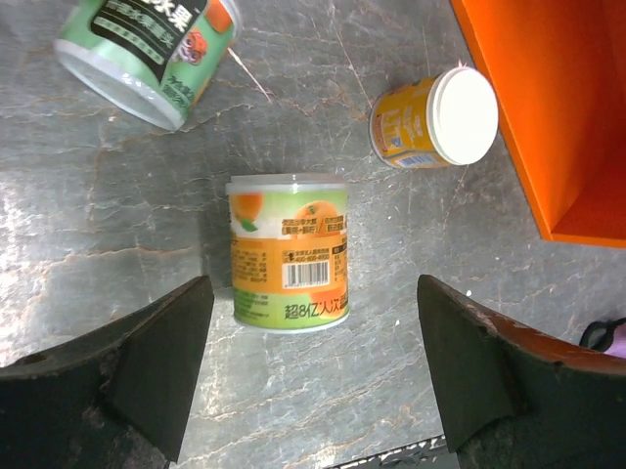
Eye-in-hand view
| the pale-lidded can @ (437, 121) left/right of gripper | right |
| the pale-lidded can @ (437, 121) offset from fingertips along pointing direction (inches) | 5 |
